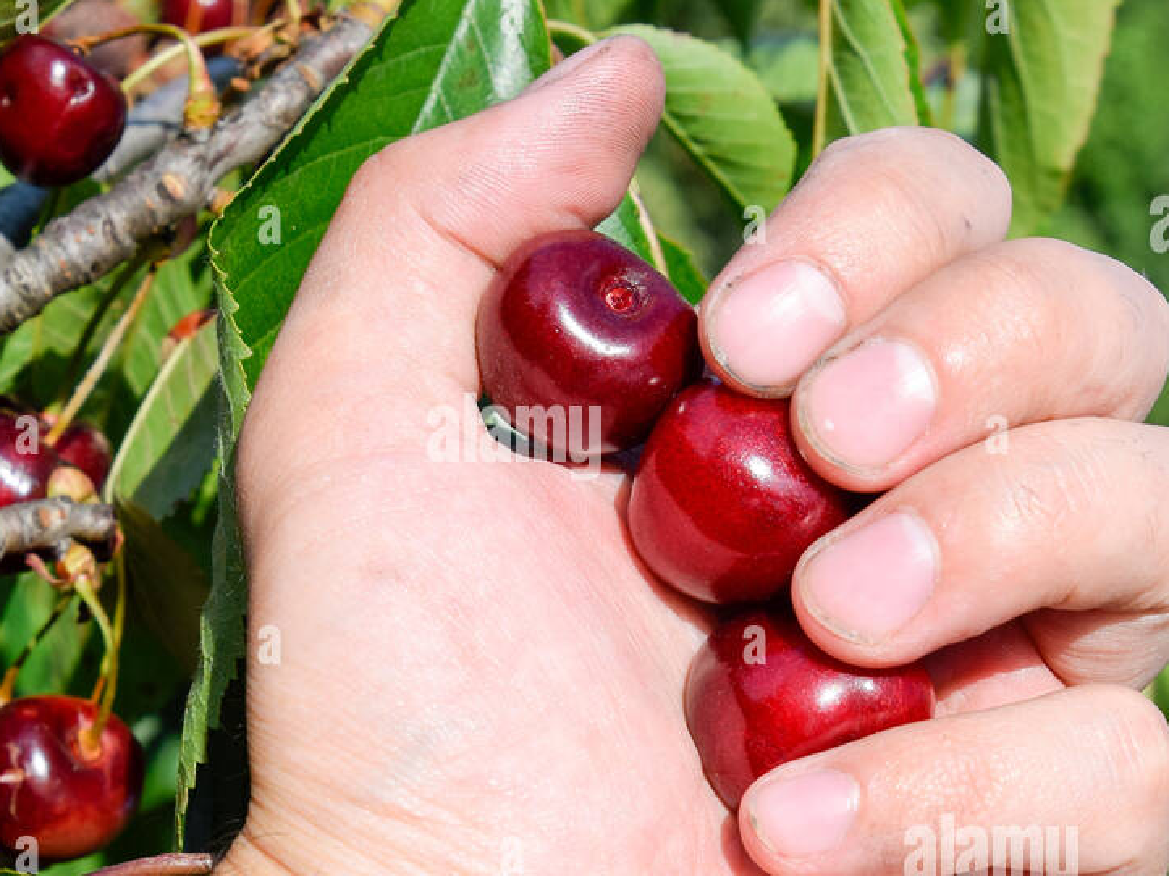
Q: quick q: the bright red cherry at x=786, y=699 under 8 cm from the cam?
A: No
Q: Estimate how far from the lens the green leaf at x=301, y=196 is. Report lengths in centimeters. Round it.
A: Around 20 cm.
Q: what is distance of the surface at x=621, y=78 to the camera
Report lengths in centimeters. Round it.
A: Maybe 19 cm.
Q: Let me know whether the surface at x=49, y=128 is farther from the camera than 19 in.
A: No
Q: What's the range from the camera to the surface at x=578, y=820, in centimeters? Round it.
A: Somewhere near 19 cm.
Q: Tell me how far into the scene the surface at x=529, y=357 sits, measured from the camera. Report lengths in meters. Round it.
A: That's 0.18 m.
